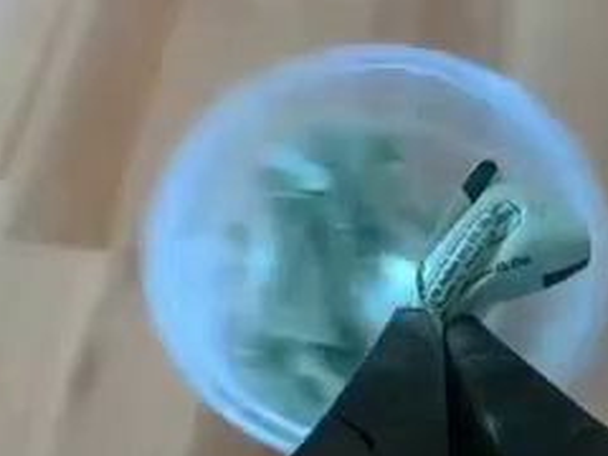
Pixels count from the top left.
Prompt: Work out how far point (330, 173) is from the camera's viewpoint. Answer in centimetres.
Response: 21.0 centimeters

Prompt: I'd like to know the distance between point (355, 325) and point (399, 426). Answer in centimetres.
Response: 13.2 centimeters

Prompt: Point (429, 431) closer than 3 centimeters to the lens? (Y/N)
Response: N

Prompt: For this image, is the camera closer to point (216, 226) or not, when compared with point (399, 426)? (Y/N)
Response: N

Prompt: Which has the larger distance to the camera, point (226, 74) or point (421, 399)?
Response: point (226, 74)

